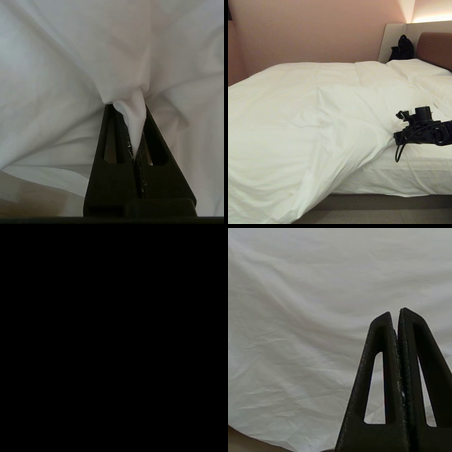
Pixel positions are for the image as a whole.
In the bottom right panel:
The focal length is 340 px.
**Estimate the distance from the camera to the hanging duvet @ (x=241, y=301). No need to be exact.**
57cm.

**Judge whether the spot at pixel (x=426, y=251) lies more than 30cm away from the camera.**
Yes.

**Are the camera and the spot at pixel (x=273, y=411) more than 90cm apart?**
No.

